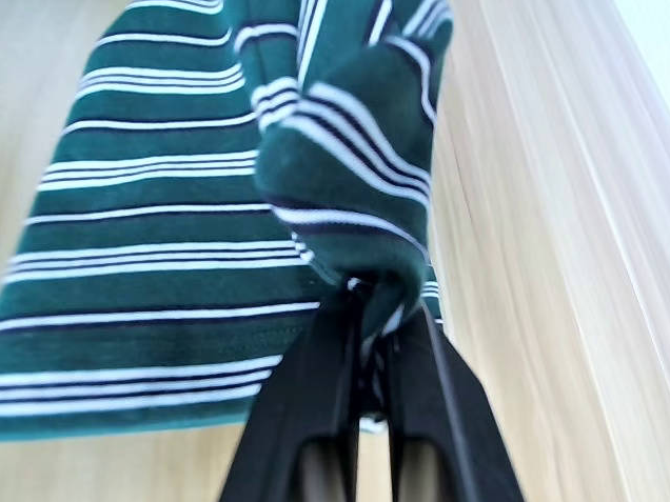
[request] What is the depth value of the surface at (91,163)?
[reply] The surface at (91,163) sits about 143mm away.
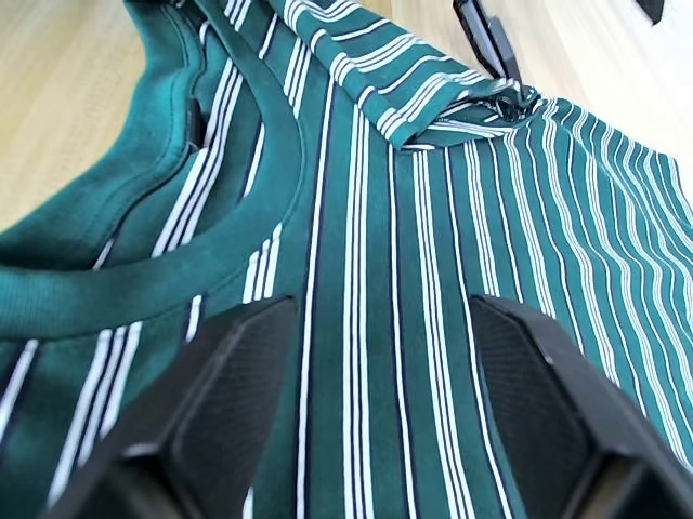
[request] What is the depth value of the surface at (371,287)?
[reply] The surface at (371,287) sits about 161mm away.
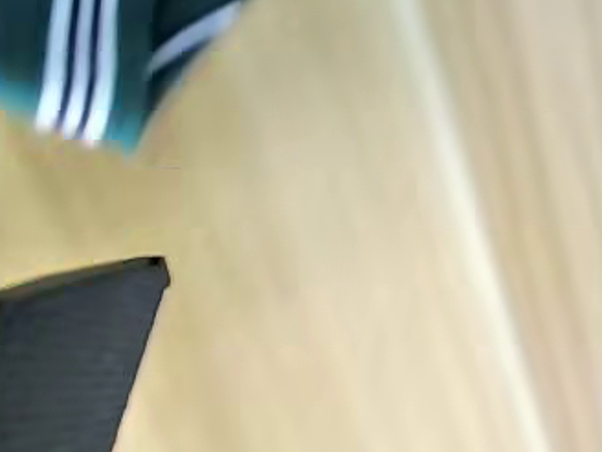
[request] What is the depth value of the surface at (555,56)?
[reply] The surface at (555,56) sits about 222mm away.
